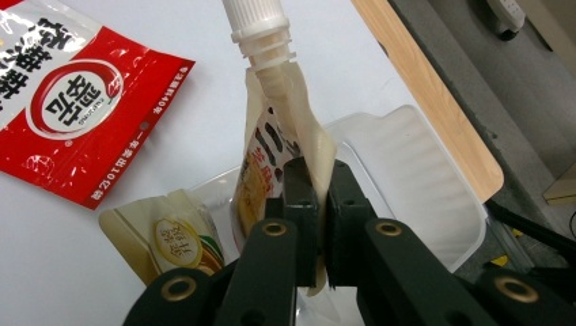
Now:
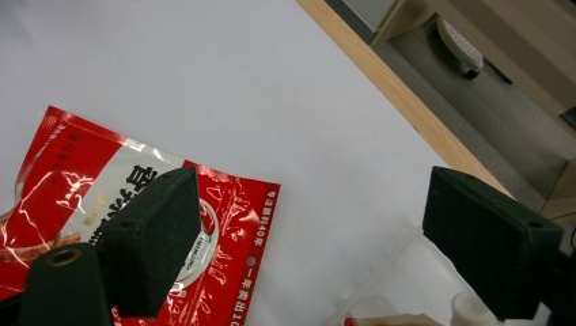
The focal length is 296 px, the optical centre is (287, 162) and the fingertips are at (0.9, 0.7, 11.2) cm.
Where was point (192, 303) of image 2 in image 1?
[75, 153]
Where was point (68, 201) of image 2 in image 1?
out of view
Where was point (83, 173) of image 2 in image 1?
out of view
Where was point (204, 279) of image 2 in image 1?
[93, 134]
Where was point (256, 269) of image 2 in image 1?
[146, 133]
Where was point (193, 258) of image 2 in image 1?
[88, 115]
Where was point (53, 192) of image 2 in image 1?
out of view
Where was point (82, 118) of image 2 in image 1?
out of view
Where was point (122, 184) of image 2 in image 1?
[24, 32]
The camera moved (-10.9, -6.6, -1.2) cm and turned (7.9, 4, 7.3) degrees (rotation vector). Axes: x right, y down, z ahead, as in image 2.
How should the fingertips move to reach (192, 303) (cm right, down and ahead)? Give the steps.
Match in image 1: (75, 153)
Lens distortion: small
With the camera's turn undone = (75, 153) rotated by (-7.9, -4, -7.3) degrees = (43, 225)
Disparity in x = 43 - 192 = -149 px
Pixels from centre = 43 - 287 = -244 px
Depth = (focal length * move right - pixels from centre * move ahead) / disparity = (296 * (-10.9) - (-244) * (-1.2)) / (-149) = (-3226.4 - 292.8) / (-149) = -3519.2 / (-149) = 23.6 cm
Right of the camera = (x - centre x) * depth / focal length = (192 - 287) * 23.6 / 296 = -7.6 cm
Down from the camera = (y - centre y) * depth / focal length = (303 - 162) * 23.6 / 296 = 11.2 cm
Offset = (right, down, depth) - fingertips = (-7.6, 11.2, 23.6) - (0.9, 0.7, 11.2) = (-8.5, 10.5, 12.4) cm
Between the fingers? no
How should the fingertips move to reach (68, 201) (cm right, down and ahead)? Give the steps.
Match in image 1: out of view, so can't triangulate
Estimated depth: about 23.3 cm
Right of the camera: about -17.4 cm
Down from the camera: about 3.1 cm
Offset = (right, down, depth) - fingertips = (-17.4, 3.1, 23.3) - (0.9, 0.7, 11.2) = (-18.3, 2.4, 12.1) cm
Between the fingers? no
